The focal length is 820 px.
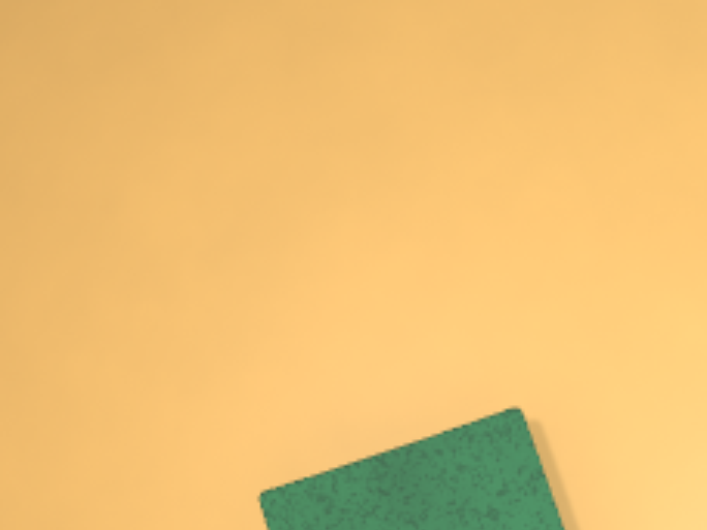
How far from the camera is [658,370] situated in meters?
0.333

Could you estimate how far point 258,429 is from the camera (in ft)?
1.182

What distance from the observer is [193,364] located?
1.234 ft

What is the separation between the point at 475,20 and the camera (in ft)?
1.322

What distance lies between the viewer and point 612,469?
0.324 m

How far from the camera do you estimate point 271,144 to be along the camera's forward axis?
1.323 ft

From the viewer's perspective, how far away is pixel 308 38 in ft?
1.374

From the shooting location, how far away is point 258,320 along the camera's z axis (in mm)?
376

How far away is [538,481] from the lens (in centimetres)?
29.3
